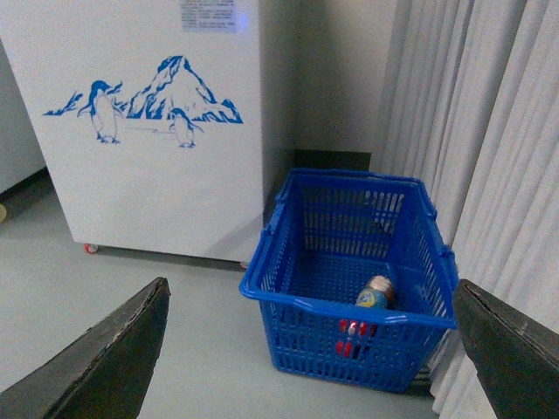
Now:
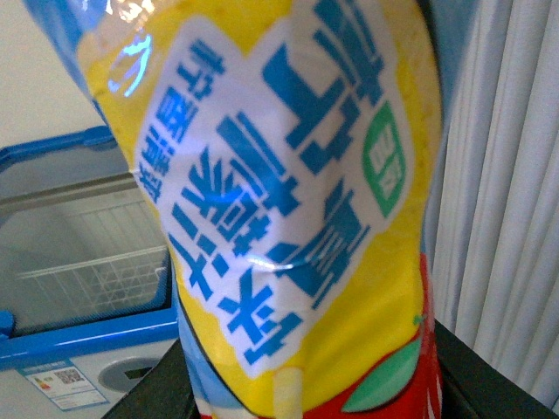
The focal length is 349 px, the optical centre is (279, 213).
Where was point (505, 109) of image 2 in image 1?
out of view
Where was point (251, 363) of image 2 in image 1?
out of view
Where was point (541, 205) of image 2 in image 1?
out of view
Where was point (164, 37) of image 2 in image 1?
out of view
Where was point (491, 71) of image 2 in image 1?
out of view
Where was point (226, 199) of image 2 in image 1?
out of view
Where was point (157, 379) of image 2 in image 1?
on the gripper
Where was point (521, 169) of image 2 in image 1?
out of view
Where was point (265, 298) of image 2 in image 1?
out of view
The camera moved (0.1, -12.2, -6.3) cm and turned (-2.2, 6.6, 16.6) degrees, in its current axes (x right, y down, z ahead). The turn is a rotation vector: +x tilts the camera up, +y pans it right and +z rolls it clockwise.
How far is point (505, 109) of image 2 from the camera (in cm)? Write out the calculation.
Match in image 1: out of view, so can't triangulate
Depth ≈ 35.6 cm
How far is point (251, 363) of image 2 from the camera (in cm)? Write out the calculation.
Match in image 1: out of view, so can't triangulate
Depth ≈ 5.8 cm
